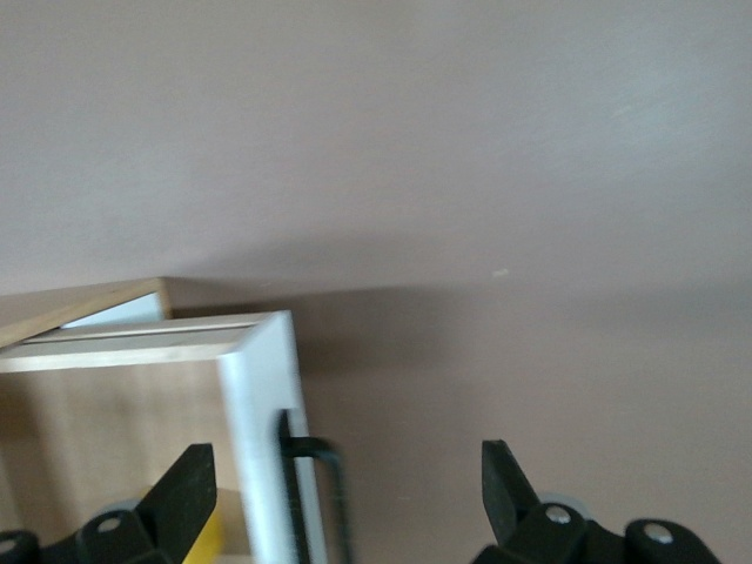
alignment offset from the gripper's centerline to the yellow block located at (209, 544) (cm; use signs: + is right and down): -10.8, 14.3
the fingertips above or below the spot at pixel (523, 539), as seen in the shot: above
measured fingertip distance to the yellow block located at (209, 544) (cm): 22.8
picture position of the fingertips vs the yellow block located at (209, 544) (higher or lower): higher
